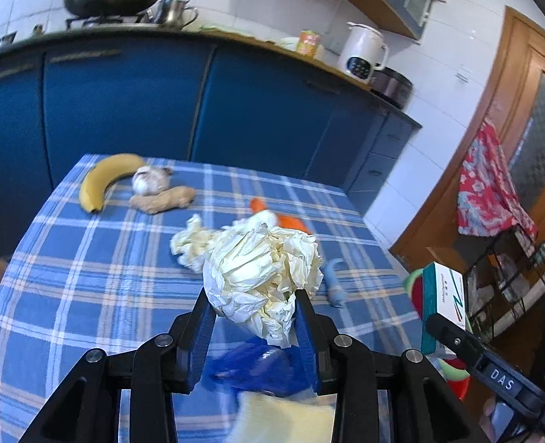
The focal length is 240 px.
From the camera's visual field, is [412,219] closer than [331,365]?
No

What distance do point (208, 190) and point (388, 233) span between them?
1.404 metres

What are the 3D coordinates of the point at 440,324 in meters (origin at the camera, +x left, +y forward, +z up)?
(-0.140, 0.149, -0.081)

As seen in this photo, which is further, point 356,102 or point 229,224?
point 356,102

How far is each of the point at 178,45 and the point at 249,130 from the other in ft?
1.046

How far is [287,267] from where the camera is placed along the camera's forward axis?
0.375ft

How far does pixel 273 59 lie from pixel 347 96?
349 mm

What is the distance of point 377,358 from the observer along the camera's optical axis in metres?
0.068

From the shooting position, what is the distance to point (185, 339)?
7.2 cm

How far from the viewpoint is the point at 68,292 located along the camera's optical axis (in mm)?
164

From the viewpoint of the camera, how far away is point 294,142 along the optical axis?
2.550ft

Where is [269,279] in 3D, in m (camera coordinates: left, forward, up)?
(0.001, 0.107, -0.026)

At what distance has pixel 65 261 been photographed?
0.609ft

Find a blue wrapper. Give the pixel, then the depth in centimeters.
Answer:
(257, 367), 15.3 centimeters

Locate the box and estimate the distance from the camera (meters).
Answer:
[447,300], 0.172 meters

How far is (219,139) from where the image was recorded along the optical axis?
24.33 inches

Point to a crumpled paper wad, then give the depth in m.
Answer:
(261, 273), 0.103 m

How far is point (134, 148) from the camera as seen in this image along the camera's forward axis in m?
0.490

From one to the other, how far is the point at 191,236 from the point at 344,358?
192 mm

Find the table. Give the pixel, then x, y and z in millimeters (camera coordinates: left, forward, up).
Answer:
[66, 277], at (210, 174, -55)

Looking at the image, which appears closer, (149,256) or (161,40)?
(149,256)
